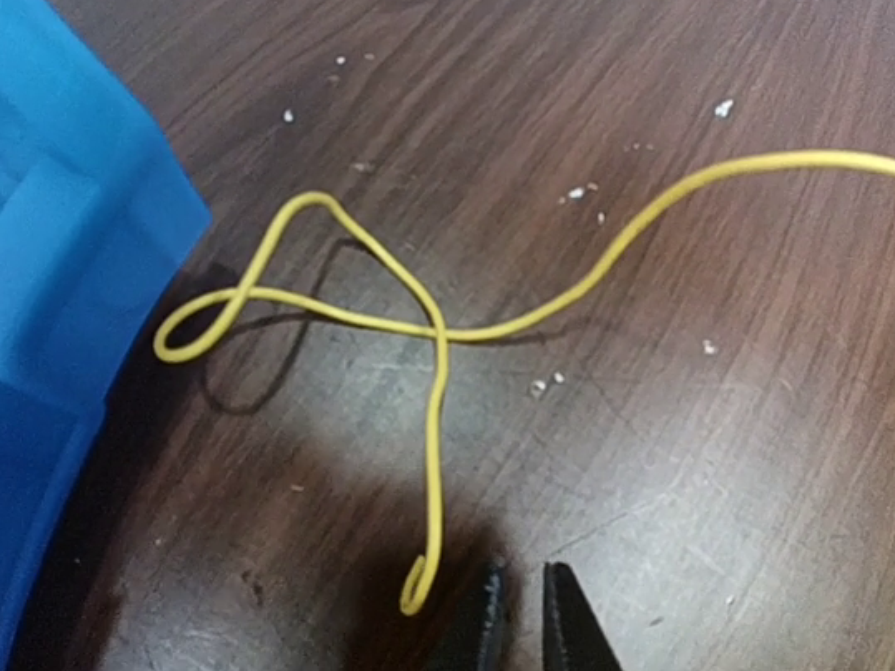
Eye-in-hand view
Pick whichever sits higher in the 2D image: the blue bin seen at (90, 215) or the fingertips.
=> The blue bin seen at (90, 215)
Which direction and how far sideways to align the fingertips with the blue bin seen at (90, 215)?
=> Left 5.8 centimetres
